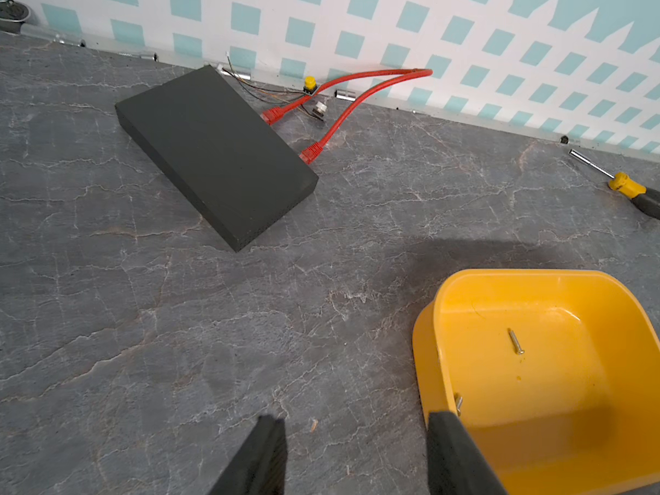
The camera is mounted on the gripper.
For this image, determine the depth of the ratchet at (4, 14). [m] 0.357m.
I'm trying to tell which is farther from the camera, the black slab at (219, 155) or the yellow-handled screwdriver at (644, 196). The yellow-handled screwdriver.
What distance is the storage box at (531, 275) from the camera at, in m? 0.330m.
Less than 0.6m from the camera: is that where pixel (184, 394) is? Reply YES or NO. YES.
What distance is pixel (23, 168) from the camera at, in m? 0.305m.
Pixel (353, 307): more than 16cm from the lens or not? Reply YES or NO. YES.
